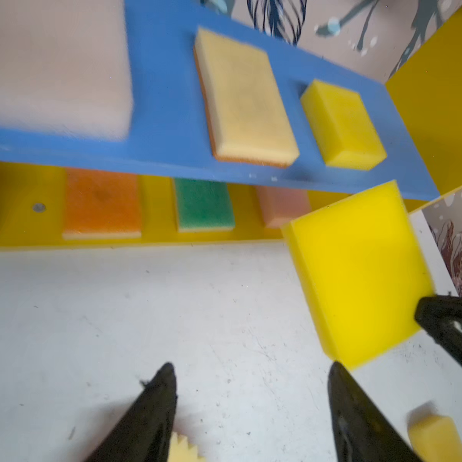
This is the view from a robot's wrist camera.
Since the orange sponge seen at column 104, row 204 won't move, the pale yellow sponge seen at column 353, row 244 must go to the left in the image to meet it.
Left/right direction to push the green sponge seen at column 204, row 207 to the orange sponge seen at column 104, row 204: left.
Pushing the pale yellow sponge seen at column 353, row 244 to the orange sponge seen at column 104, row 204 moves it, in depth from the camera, farther
